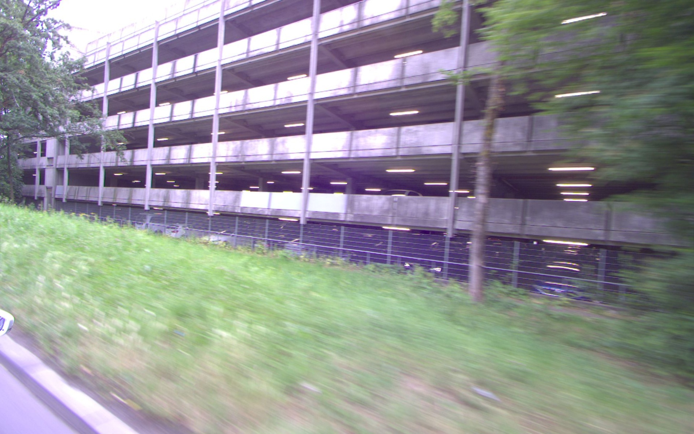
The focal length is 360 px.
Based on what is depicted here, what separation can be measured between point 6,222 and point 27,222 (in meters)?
0.66

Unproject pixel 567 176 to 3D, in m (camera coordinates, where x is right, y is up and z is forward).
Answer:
(10.21, 2.25, 16.62)

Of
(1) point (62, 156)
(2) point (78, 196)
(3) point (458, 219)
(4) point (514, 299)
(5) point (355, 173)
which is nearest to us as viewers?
(4) point (514, 299)

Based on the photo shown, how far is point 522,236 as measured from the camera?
12.7m

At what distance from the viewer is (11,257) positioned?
5.40m

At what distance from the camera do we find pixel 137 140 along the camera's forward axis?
32184mm

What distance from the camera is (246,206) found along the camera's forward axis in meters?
20.3

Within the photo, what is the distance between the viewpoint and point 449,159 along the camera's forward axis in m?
14.8

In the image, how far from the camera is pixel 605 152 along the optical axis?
416 centimetres

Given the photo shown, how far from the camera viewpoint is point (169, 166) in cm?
2498

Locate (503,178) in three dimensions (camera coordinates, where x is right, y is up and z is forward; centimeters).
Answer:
(789, 236, 1814)

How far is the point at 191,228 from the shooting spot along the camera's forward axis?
2341 centimetres

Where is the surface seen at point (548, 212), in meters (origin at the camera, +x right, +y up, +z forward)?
(6.81, 0.47, 12.15)

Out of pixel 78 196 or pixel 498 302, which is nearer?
pixel 498 302

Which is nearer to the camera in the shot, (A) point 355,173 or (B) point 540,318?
(B) point 540,318

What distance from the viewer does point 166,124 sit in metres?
25.3

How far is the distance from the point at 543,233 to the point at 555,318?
13.7ft

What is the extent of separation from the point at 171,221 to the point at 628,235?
82.3 feet

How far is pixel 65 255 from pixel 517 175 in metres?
18.3

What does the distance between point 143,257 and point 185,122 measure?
2036 cm

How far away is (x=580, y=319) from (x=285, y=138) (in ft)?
49.3

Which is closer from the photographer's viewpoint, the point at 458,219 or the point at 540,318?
the point at 540,318

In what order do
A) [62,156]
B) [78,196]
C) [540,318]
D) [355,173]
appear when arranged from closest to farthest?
[540,318], [355,173], [78,196], [62,156]
